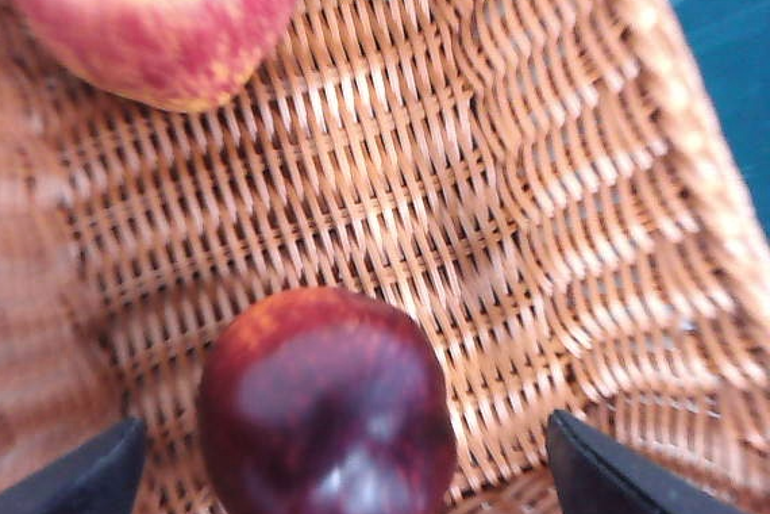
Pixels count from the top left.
Q: fingertips to the plum, full move in tool frame pls
A: left 0.5 cm, up 0.1 cm, forward 0.2 cm
Q: teleop check: sideways distance from claw to the red-yellow apple?
Options: left 4.2 cm | right 4.2 cm
A: left 4.2 cm
Q: I need the approach-axis distance from the fingertips to the red-yellow apple.
Options: 3.8 cm | 6.4 cm
A: 3.8 cm
